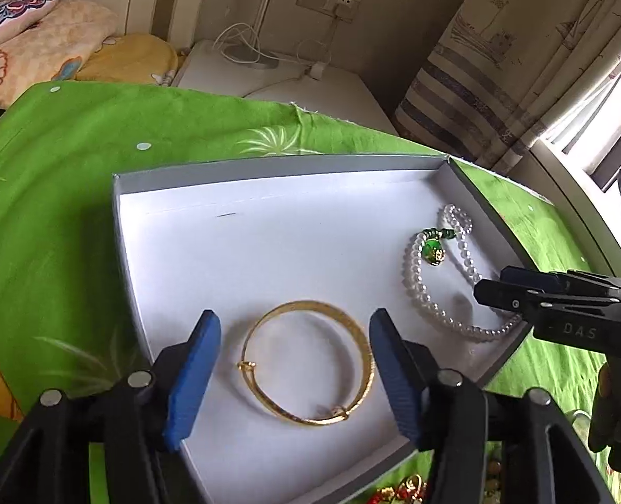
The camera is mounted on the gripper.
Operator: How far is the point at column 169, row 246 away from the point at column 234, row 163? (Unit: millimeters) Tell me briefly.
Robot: I get 59 mm.
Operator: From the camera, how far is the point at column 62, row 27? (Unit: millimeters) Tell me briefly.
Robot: The point at column 62, row 27 sits about 412 mm away.
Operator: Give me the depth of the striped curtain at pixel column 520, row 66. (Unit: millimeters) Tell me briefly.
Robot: 544 mm.
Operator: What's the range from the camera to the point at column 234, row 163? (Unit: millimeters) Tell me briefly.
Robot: 174 mm from the camera.
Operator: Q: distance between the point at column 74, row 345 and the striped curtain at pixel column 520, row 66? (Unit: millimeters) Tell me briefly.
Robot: It's about 882 mm.
